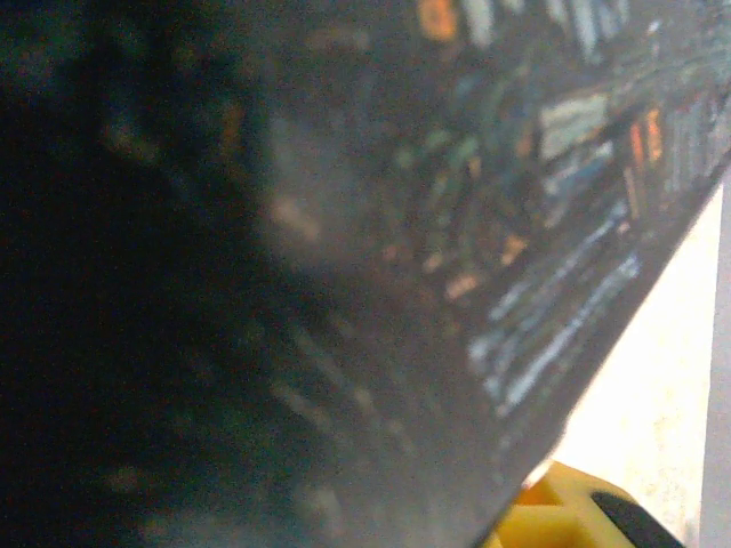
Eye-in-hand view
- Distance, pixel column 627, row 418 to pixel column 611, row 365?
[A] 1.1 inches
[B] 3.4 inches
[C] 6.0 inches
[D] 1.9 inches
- [D] 1.9 inches
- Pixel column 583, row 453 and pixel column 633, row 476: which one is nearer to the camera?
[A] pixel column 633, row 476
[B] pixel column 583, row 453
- [B] pixel column 583, row 453
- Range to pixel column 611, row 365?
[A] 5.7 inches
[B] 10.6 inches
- [B] 10.6 inches
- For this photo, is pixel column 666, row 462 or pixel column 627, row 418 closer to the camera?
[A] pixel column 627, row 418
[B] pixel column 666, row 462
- [A] pixel column 627, row 418
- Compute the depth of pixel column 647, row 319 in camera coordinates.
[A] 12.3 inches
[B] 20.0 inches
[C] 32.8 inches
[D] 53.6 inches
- [A] 12.3 inches
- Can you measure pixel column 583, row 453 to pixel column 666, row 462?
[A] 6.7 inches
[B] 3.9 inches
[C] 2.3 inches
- [A] 6.7 inches
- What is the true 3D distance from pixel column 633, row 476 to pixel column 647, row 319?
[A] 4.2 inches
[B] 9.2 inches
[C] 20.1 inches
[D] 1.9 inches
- [A] 4.2 inches
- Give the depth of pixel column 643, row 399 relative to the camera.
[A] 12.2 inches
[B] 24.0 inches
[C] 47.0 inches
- [A] 12.2 inches
